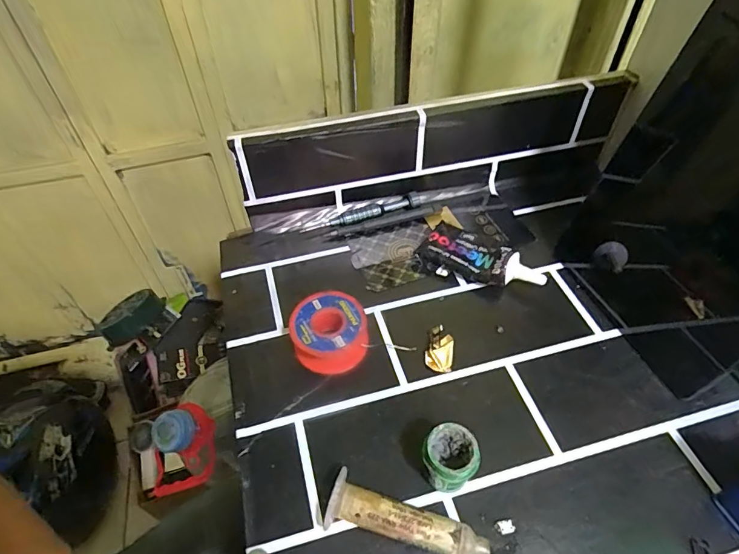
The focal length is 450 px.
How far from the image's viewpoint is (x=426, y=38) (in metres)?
0.681

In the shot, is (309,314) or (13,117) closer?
(309,314)

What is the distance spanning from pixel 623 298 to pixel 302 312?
1.179 feet

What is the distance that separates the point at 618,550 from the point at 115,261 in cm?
112.8

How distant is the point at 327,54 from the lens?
0.893 metres

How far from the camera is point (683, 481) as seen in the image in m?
0.273

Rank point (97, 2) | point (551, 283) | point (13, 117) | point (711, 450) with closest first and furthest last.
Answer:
point (711, 450) → point (551, 283) → point (97, 2) → point (13, 117)

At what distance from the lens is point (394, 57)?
77.7 cm

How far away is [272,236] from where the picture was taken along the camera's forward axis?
1.321 feet

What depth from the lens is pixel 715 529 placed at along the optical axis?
0.255m

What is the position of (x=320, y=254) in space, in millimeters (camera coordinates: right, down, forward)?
(-43, -19, 395)

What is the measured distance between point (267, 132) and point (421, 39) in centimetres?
43.7

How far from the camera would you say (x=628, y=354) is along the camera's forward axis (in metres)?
0.331

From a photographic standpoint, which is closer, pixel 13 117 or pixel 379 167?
pixel 379 167

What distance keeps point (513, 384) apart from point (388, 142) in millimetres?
216

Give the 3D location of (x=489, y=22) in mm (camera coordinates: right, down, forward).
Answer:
(194, -416, 745)

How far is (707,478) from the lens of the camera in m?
0.275

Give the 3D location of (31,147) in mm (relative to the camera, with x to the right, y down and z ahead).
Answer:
(-626, -241, 820)

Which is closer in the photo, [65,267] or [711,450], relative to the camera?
[711,450]

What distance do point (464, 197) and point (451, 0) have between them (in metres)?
0.404

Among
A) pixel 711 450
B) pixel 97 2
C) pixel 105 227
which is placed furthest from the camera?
pixel 105 227

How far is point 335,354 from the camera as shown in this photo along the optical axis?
0.324 metres

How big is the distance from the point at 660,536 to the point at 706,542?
2.2 centimetres
